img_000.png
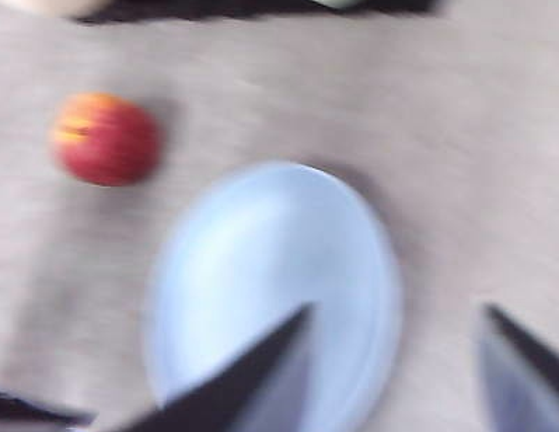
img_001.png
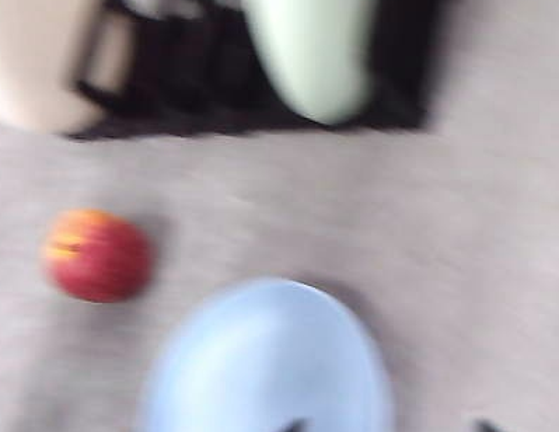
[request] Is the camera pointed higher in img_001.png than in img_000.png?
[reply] Yes.
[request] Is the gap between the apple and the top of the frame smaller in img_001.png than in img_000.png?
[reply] No.
